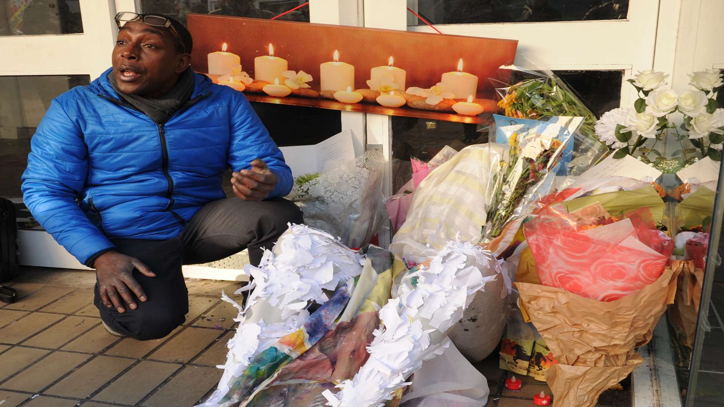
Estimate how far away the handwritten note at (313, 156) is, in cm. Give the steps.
Edges: (286, 163), (353, 145)
Actual size ≈ 35.5 cm
Size in the image = √((353 − 286)² + (163 − 145)²) = 69 px
Focal length ≈ 590 px
Distance = focal length × actual size / size in the image = 590 × 35.5 / 69 = 303.6 cm
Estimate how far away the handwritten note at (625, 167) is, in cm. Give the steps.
Edges: (583, 172), (661, 174)
Actual size ≈ 31.5 cm
Size in the image = √((661 − 583)² + (174 − 172)²) = 78 px
Distance = focal length × actual size / size in the image = 590 × 31.5 / 78 = 238.3 cm
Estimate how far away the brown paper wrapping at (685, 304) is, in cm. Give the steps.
Edges: (692, 261), (680, 342)
Actual size ≈ 25.7 cm
Size in the image = √((692 − 680)² + (342 − 261)²) = 82 px
Distance = focal length × actual size / size in the image = 590 × 25.7 / 82 = 184.9 cm
